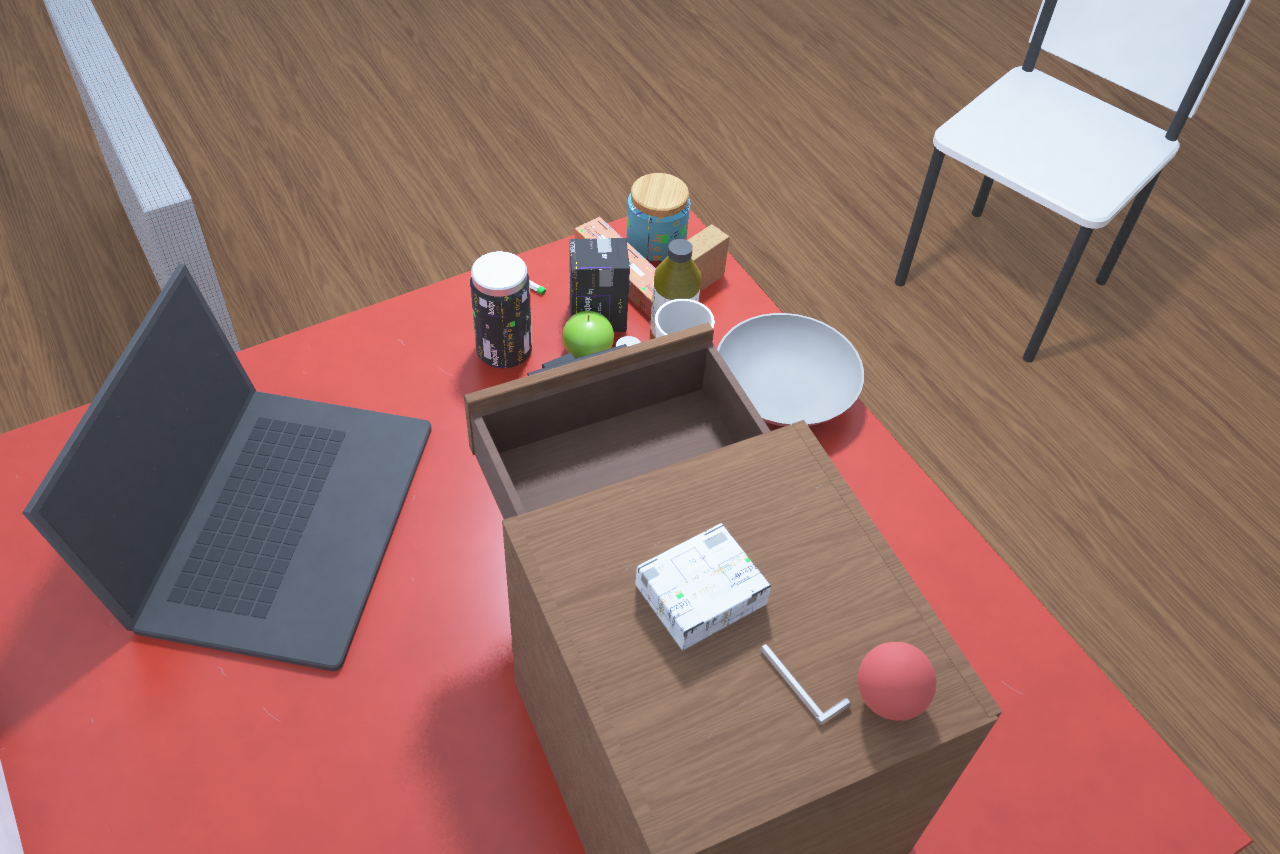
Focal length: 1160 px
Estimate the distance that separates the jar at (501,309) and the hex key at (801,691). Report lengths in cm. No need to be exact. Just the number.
69

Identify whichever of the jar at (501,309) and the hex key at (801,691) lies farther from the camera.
jar

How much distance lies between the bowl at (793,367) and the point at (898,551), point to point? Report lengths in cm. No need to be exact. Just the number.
30

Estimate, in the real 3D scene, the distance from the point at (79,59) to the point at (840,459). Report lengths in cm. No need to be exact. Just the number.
189

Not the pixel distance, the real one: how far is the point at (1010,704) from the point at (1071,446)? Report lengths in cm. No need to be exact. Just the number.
159

